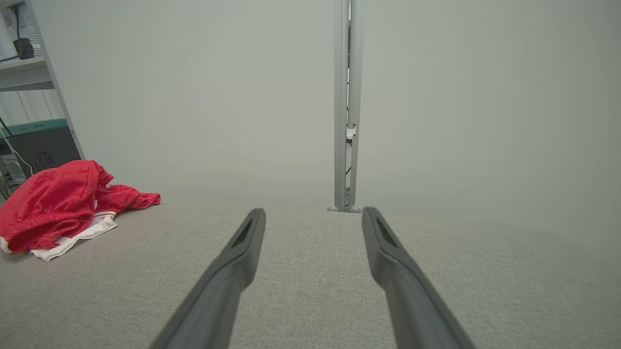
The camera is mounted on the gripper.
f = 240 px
Q1. Please report the distance between the lens and the point at 325,120. Answer in metres.
A1. It's 0.691 metres away.

Q2. What distance separates the point at 138,149 from the camera? Answer in metres.
A2. 0.840 metres or so.

Q3. how far away is the point at 139,328 from the camera in this shot
Answer in metres.
A3. That's 0.237 metres.

Q4. Let me know the depth of the point at 393,128. Answer in metres.
A4. 0.668 metres from the camera.

Q5. What's the 3D distance the point at 138,149 to the point at 382,242? Answer in metres.
A5. They're about 1.001 metres apart.

Q6. which is nearer, the point at 301,195 or the point at 382,242
A6. The point at 382,242, I think.

Q7. At what distance from the camera does the point at 344,205 appear? Answer in metres.
A7. It's roughly 0.793 metres from the lens.

Q8. Now find how far the point at 301,195 is from the point at 325,120. Answer in metres.
A8. Around 0.252 metres.

